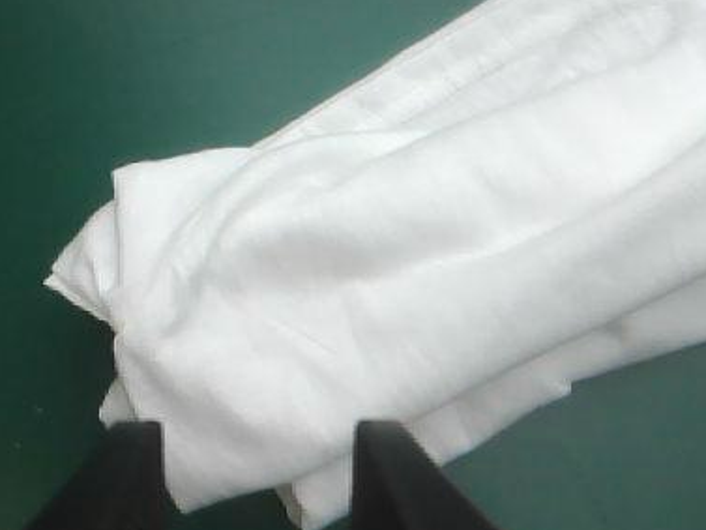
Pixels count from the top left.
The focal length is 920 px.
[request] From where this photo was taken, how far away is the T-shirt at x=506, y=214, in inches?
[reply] 11.1 inches
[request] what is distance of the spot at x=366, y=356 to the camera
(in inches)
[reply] 10.6 inches
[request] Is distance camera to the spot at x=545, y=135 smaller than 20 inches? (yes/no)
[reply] yes
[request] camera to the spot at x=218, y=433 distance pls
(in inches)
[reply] 9.9 inches
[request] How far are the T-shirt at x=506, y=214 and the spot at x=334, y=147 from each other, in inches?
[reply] 2.2 inches
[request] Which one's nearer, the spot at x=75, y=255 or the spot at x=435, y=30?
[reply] the spot at x=75, y=255
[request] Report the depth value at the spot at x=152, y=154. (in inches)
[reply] 12.5 inches
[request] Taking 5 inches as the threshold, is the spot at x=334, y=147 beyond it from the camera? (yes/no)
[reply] yes
